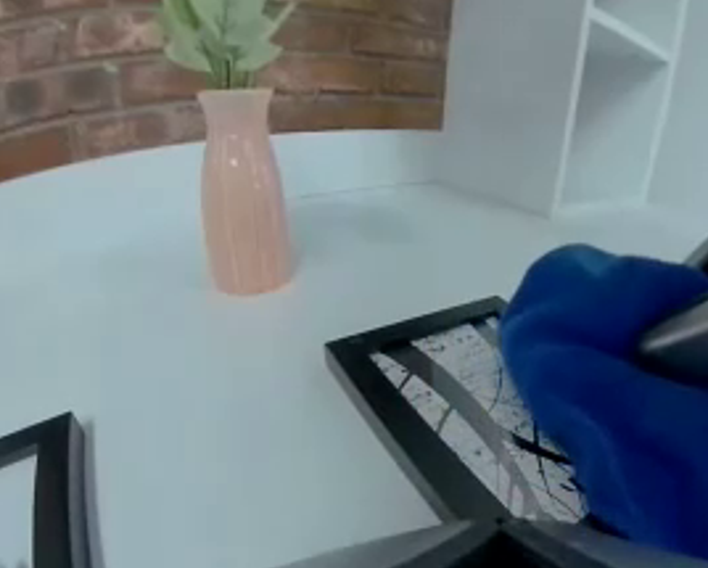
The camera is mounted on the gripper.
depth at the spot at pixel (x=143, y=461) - 0.158 meters
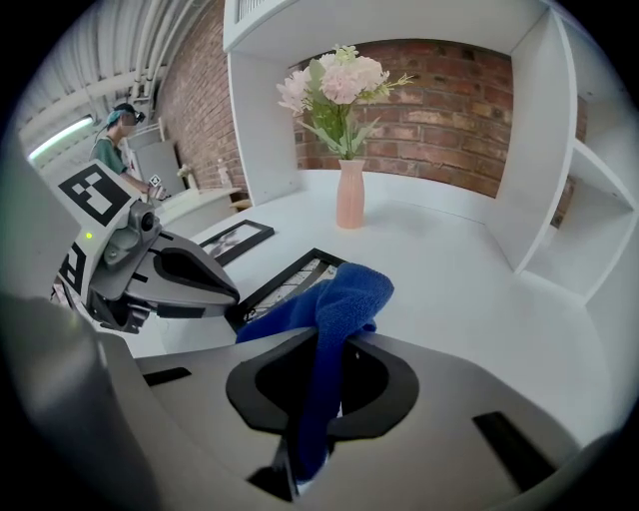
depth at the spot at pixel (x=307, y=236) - 0.290 meters
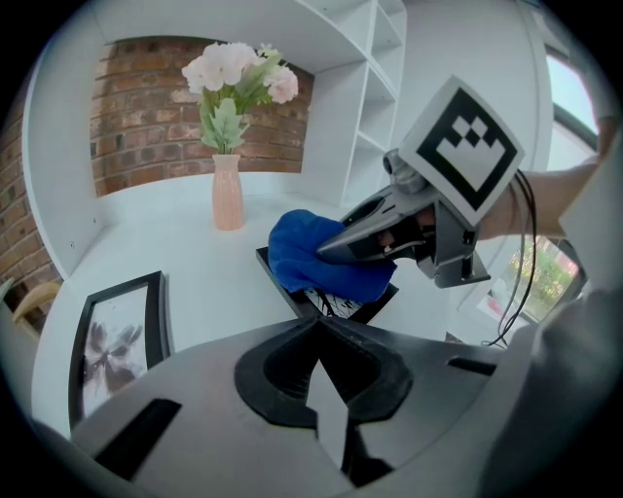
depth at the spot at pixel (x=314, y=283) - 0.139 meters
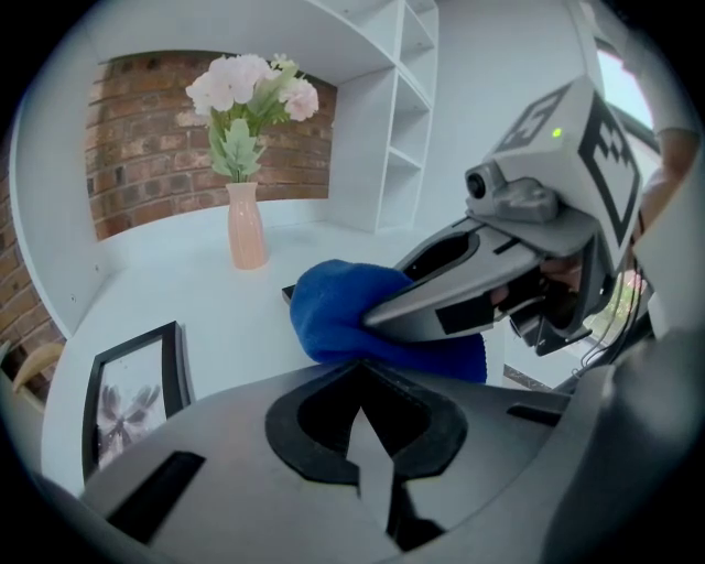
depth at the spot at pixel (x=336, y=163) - 0.490 meters
